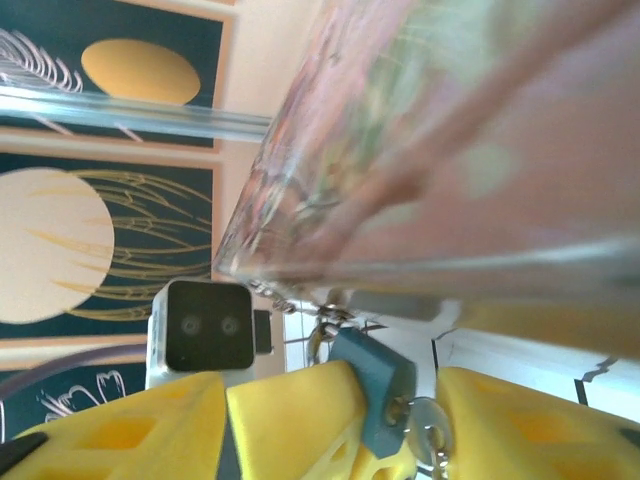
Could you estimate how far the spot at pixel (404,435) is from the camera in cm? 9.9
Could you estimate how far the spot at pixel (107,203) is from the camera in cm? 67.6
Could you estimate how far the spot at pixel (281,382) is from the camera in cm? 10.5
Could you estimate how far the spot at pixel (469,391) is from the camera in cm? 7.6
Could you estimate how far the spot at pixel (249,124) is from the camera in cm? 77.6
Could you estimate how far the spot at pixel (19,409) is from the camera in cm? 56.5
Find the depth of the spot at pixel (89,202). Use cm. 66.8
